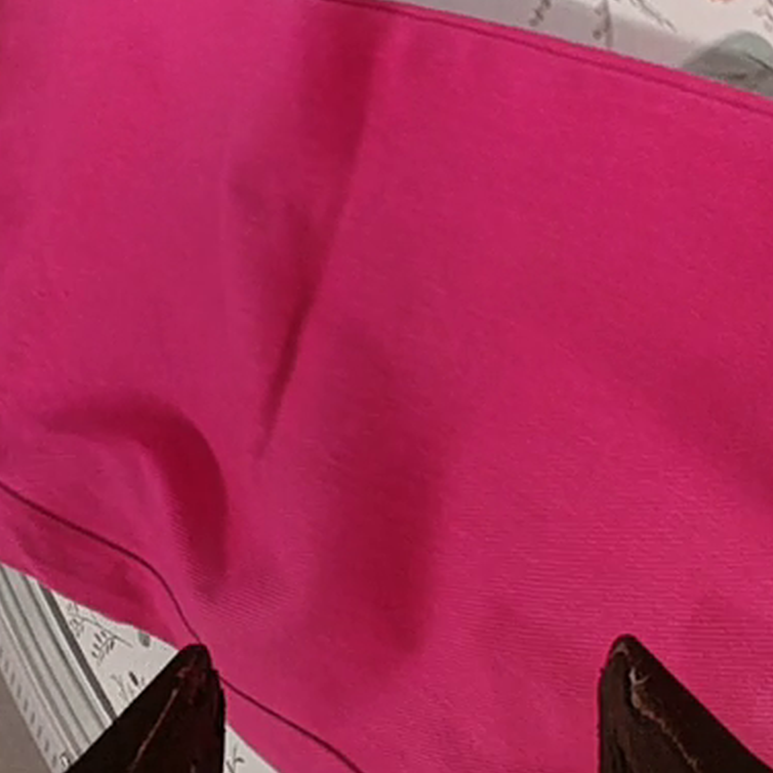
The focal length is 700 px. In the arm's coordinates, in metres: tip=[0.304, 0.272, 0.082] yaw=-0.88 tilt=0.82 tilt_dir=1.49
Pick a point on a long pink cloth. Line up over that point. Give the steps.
Long pink cloth: at (433, 353)
Spot straight below the gripper: (589, 572)
Gap right in the picture ≈ -0.040 m
Gap up in the picture ≈ 0.052 m
Picture right, in the arm's axes = (cos(yaw), sin(yaw)) = (cos(-0.88), sin(-0.88)) = (0.637, -0.771)
Picture up, in the arm's axes = (-sin(yaw), cos(yaw)) = (0.771, 0.637)
Move = gap right * picture right + gap up * picture up = -0.040 * (0.637, -0.771) + 0.052 * (0.771, 0.637) = (0.015, 0.064) m
New position = tip + move = (0.304, 0.272) + (0.015, 0.064) = (0.319, 0.336) m
Distance to move = sqrt(0.015^2 + 0.064^2) = 0.066 m
Lined up before moving (within 0.02 m)? 0.066 >= 0.02, so no
